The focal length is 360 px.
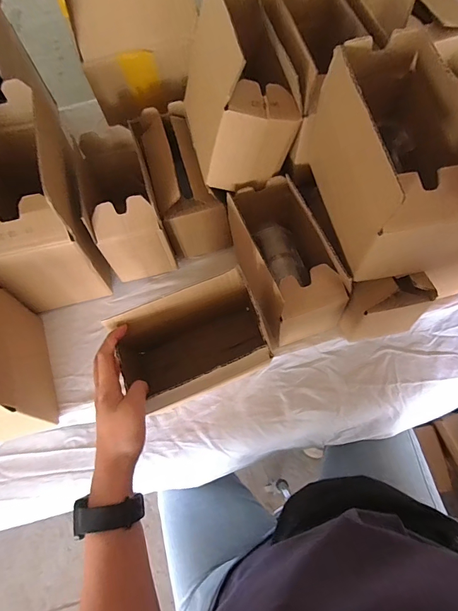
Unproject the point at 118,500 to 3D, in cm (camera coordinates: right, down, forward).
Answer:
(-10.2, 18.0, 33.6)

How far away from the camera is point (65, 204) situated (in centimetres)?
46.3

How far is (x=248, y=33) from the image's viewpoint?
49.0 cm

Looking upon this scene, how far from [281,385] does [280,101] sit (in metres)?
0.37

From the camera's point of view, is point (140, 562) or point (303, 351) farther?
point (303, 351)

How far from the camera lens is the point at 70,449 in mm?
526

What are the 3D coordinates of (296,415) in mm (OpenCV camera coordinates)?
(97, 157, 522)

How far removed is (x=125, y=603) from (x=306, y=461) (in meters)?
0.84

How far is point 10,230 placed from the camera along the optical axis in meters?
0.45

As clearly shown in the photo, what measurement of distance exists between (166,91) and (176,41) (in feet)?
0.24

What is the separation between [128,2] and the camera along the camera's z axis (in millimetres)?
511

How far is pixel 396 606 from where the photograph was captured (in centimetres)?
22.4

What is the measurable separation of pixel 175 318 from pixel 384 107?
0.33 m

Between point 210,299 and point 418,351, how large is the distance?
1.095ft

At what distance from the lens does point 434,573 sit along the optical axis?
24.8 cm

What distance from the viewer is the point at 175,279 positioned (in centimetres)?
61.7

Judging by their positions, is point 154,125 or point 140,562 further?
point 154,125

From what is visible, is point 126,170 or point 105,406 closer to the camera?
point 105,406

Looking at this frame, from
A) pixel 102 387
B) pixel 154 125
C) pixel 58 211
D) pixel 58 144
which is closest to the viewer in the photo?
pixel 102 387

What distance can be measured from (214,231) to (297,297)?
198 millimetres

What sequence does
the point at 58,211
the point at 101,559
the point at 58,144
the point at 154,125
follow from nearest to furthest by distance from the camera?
1. the point at 101,559
2. the point at 58,211
3. the point at 58,144
4. the point at 154,125

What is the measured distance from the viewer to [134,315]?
1.352 ft

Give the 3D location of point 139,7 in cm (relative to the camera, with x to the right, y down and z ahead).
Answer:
(-12.7, -42.3, 51.7)
